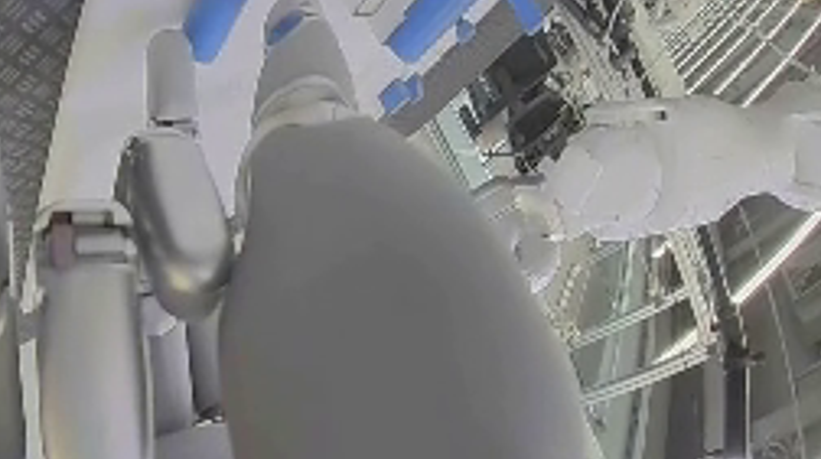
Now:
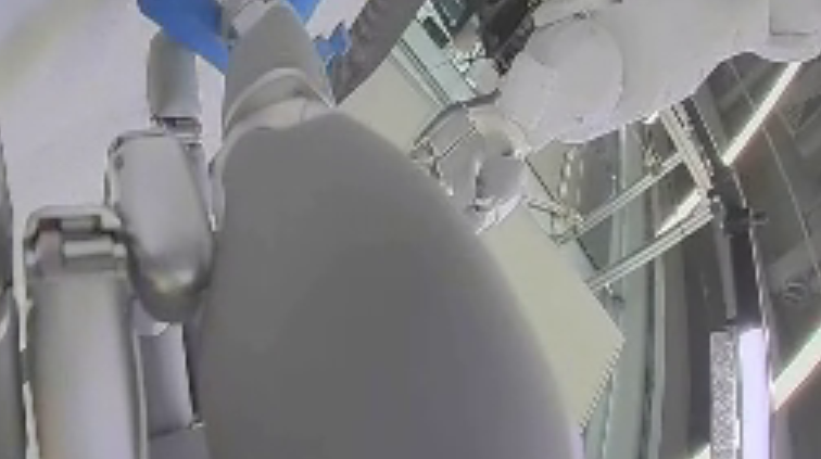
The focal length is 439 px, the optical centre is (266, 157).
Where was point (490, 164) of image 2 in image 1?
[527, 241]
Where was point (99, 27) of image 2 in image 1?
out of view
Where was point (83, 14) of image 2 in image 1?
out of view
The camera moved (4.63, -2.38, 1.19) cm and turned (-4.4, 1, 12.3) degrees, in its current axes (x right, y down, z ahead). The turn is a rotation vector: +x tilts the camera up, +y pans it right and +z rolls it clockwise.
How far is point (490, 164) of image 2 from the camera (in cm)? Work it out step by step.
Same point in image 1: (527, 241)
Lens distortion: too large to triangulate
Depth ≈ 35.5 cm
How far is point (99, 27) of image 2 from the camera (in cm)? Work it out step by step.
Same point in image 1: out of view, so can't triangulate
Depth ≈ 14.6 cm
